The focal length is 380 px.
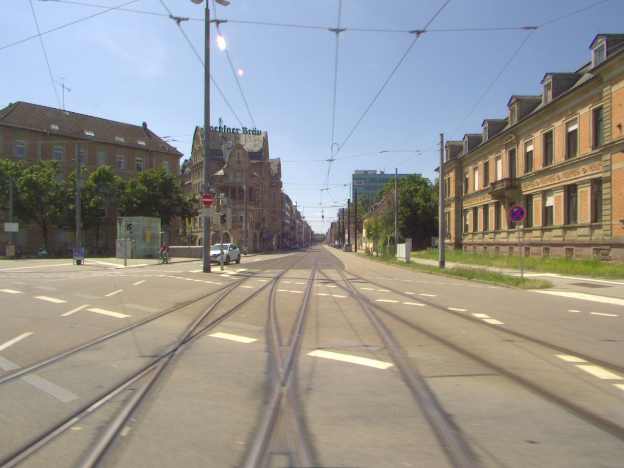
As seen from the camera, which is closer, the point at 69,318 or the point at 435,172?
the point at 69,318

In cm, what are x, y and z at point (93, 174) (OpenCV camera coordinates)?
(-2785, -719, 4927)

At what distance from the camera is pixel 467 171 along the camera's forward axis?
4330cm

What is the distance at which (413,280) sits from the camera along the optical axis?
1719 cm

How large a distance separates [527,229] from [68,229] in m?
54.7

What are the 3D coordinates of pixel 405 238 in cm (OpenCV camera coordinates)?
(1482, 74, 6028)

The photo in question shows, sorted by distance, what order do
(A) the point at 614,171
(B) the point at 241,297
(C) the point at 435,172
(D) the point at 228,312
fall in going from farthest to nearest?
(C) the point at 435,172
(A) the point at 614,171
(B) the point at 241,297
(D) the point at 228,312

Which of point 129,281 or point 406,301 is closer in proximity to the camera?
point 406,301

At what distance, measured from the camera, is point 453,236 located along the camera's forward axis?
45.1m

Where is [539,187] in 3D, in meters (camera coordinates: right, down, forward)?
(17.32, -3.40, 28.94)

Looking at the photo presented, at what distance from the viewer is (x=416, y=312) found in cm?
843

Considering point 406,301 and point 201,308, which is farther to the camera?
point 406,301

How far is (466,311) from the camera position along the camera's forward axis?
878 centimetres

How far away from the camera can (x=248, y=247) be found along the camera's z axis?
60.0m

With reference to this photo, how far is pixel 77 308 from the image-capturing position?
8.92m

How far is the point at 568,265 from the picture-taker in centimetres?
2192

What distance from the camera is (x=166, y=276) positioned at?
17064mm

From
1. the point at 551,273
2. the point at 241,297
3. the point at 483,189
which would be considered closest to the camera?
the point at 241,297

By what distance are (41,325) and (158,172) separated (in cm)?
4789

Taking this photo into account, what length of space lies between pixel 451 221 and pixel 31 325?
45.0 meters

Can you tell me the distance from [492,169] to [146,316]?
36.5 meters

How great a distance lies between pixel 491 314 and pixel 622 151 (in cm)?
1771

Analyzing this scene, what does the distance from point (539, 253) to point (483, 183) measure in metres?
12.1
